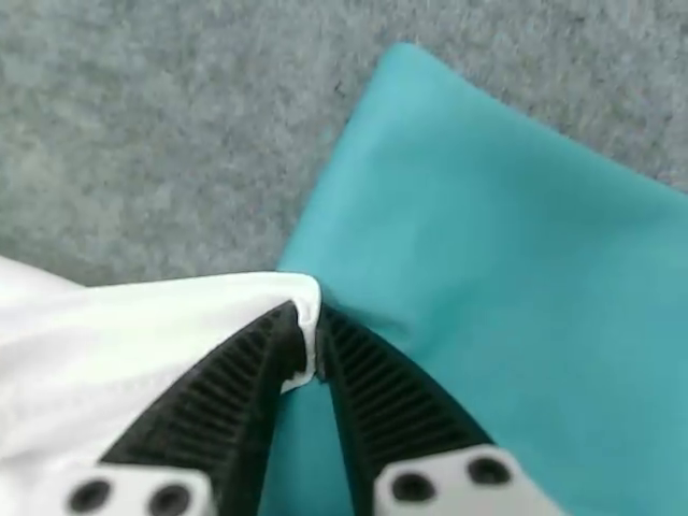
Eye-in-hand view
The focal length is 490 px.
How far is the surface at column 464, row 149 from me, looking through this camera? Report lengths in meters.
0.121 m.
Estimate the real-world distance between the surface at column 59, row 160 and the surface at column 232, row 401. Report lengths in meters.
0.070 m.
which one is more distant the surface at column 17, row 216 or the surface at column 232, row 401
The surface at column 17, row 216.
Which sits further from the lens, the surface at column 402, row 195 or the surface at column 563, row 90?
The surface at column 563, row 90.
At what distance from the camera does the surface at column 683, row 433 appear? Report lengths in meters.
0.143 m.
